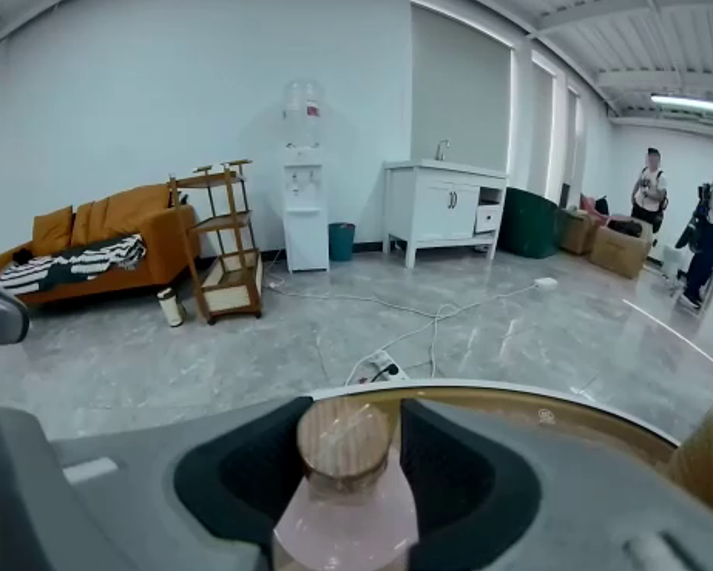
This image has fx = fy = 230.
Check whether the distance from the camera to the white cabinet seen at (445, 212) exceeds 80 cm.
Yes
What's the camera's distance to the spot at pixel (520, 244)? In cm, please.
Depth: 209 cm.
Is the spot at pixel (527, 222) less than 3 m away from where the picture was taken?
Yes
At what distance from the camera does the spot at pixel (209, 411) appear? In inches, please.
Looks like 23 in.
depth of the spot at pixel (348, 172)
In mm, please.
About 1773 mm.
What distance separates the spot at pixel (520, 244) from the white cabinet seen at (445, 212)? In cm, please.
roughly 111 cm
